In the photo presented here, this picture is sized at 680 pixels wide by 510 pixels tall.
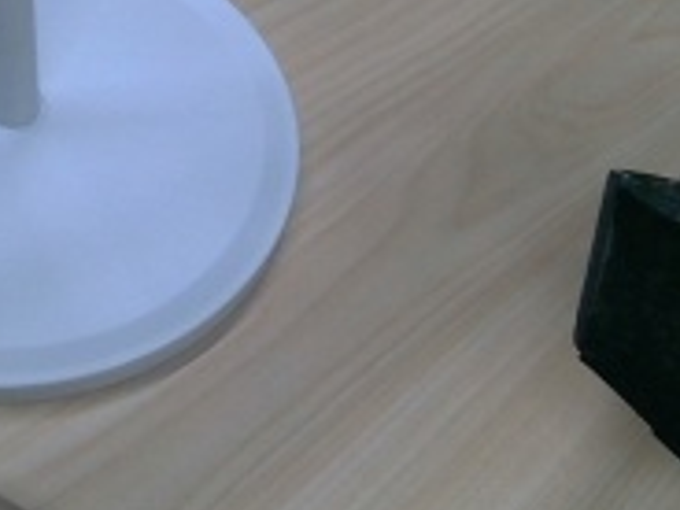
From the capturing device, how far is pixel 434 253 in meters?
0.306

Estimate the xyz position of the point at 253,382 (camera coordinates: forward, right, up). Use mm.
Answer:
(257, -28, -40)

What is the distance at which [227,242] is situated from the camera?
0.881 ft

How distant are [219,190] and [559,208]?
137mm

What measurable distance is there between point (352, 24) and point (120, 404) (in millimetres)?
203

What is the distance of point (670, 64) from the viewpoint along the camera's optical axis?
0.404 metres

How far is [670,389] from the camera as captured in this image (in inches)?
3.79

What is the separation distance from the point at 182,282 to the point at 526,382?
0.120 meters

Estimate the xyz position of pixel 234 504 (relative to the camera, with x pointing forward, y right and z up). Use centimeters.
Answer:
(23.7, -3.1, -7.3)

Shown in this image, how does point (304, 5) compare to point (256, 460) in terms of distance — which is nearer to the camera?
point (256, 460)

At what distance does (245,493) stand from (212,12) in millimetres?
189

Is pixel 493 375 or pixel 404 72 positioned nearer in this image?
pixel 493 375

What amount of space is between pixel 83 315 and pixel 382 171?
0.133 m

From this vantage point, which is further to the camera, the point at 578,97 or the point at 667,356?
the point at 578,97

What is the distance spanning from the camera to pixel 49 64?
0.284m

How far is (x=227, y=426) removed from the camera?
0.247 metres

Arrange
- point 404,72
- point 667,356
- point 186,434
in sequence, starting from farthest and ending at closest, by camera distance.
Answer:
point 404,72, point 186,434, point 667,356

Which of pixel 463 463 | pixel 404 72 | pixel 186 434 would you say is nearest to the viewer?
pixel 186 434

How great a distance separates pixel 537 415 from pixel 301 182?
4.42 inches

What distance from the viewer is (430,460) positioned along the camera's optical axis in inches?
10.39

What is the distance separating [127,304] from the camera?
0.247 m

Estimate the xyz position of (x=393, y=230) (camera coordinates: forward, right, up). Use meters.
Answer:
(0.305, 0.018, 0.009)

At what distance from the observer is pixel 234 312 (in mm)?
268
